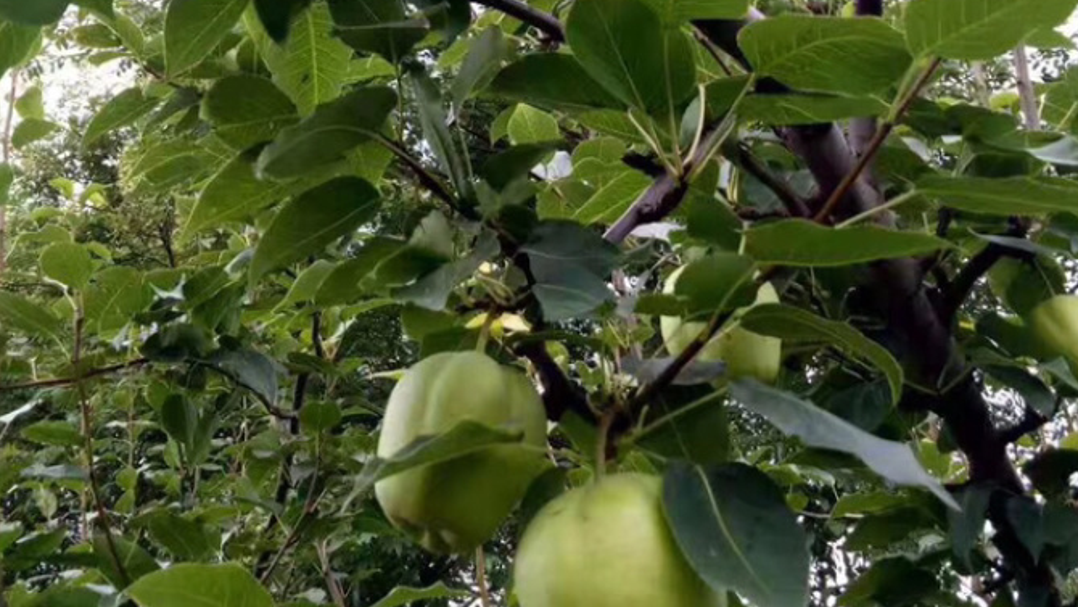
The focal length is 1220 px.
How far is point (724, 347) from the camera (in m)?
0.905
